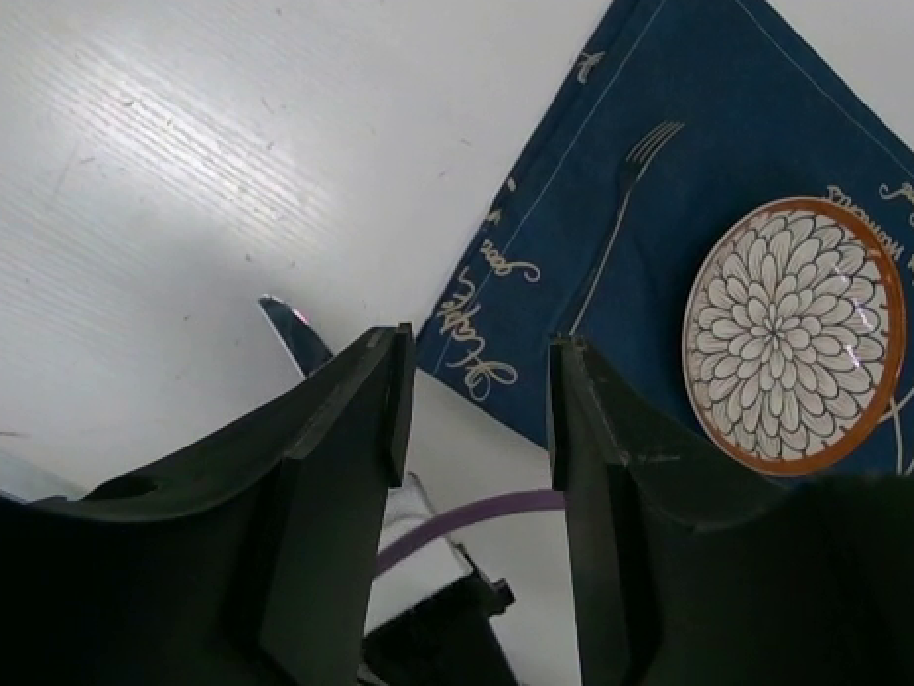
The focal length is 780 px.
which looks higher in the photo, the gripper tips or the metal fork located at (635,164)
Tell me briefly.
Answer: In the photo, the metal fork located at (635,164) appears higher than the gripper tips.
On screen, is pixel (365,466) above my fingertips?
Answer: No.
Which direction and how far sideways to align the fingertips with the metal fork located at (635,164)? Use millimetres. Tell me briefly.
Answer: Close to 95 mm right.
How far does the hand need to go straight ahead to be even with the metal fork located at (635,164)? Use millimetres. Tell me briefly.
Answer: Estimated 321 mm.
